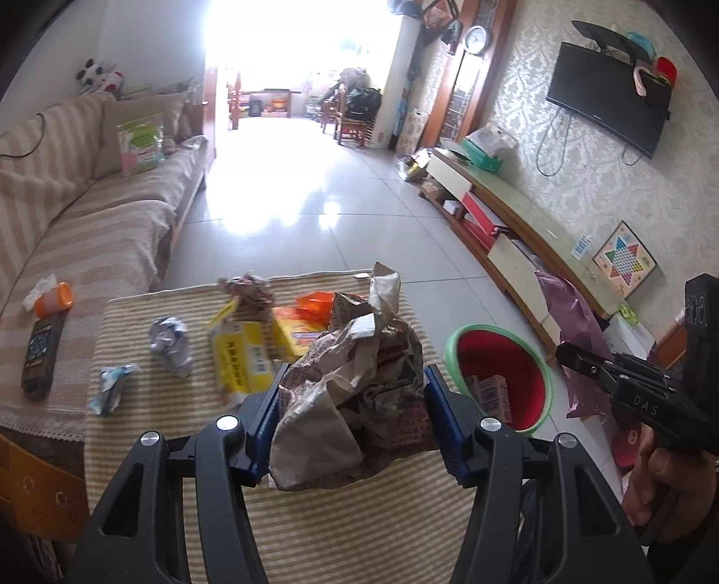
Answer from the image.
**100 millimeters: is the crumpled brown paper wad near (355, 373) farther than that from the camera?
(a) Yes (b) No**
b

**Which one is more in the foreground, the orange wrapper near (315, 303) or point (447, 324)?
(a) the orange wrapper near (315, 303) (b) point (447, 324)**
a

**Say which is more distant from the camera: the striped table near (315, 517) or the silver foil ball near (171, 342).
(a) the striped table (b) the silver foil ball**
b

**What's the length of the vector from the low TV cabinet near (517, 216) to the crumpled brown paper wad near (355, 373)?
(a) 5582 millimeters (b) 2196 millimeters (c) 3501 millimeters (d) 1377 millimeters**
d

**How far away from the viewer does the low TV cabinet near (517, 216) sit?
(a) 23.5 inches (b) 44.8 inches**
b

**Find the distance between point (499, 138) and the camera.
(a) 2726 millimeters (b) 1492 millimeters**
b

